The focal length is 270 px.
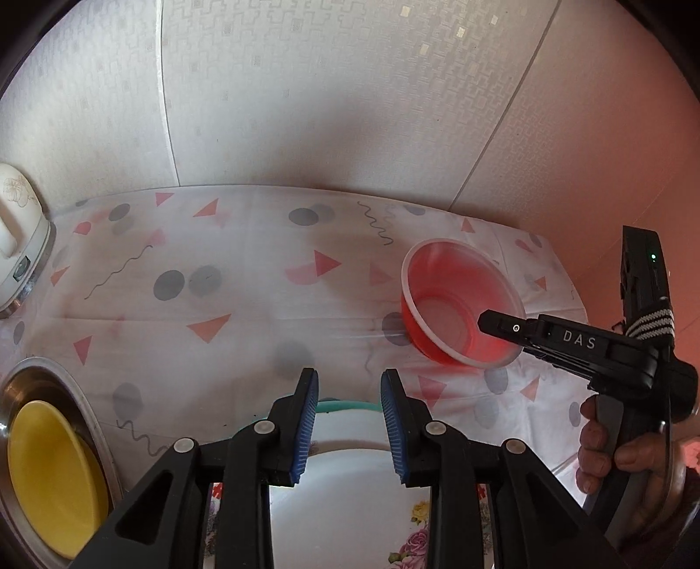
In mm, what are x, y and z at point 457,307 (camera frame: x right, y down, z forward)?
(102, 1, 236)

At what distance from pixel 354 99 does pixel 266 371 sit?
10.68 inches

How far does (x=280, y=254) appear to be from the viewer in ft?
0.763

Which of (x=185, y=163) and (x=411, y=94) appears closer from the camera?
(x=411, y=94)

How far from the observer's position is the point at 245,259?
0.730ft

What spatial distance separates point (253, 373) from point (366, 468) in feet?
0.325

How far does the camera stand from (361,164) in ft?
0.971

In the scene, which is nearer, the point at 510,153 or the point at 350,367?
the point at 350,367

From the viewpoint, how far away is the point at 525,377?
22.0 centimetres

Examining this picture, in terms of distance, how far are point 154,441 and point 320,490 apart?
0.389 ft

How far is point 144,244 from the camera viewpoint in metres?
0.206

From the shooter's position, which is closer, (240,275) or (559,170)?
(240,275)

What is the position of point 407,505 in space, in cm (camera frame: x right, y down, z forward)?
(3.8, 12.9, 13.6)

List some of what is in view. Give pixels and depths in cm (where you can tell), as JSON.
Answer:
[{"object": "white kettle", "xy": [18, 254]}, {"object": "red plastic bowl", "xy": [442, 280], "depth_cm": 22.7}, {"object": "white flowered plate", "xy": [350, 504], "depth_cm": 13.3}, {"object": "steel bowl", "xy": [92, 420]}, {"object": "yellow bowl", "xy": [48, 473]}]

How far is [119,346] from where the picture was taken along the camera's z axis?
15.5cm

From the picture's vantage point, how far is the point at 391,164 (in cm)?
30.2

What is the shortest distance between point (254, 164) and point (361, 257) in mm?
170

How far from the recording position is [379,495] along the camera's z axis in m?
0.137
